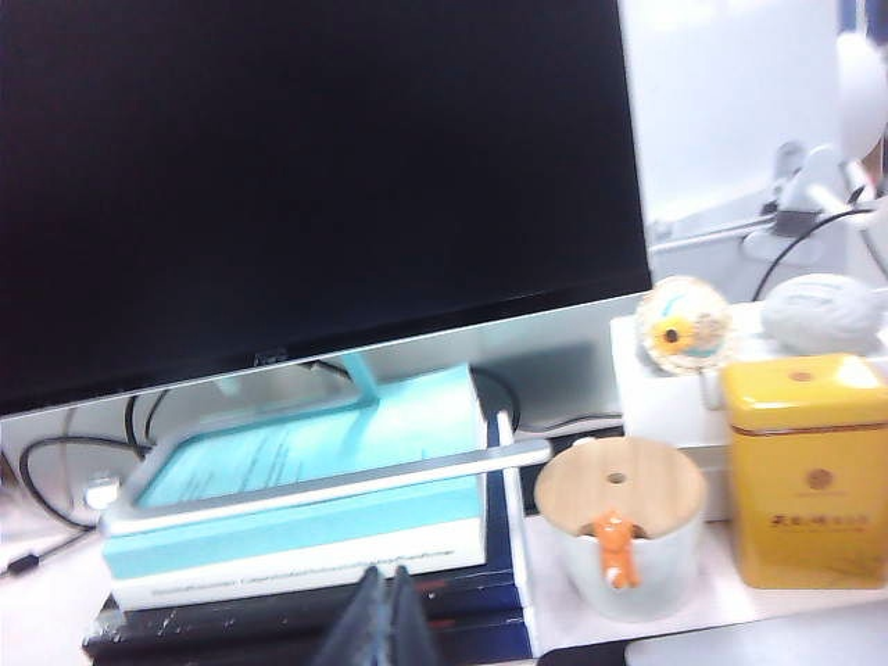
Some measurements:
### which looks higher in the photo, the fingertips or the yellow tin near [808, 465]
the yellow tin near [808, 465]

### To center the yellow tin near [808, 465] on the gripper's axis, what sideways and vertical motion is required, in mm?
right by 207 mm / down by 172 mm

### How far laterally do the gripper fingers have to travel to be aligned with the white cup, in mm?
right by 97 mm

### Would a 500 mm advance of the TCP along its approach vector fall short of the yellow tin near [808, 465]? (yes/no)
no

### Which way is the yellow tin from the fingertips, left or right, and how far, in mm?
right by 207 mm

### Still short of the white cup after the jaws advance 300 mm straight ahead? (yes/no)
no

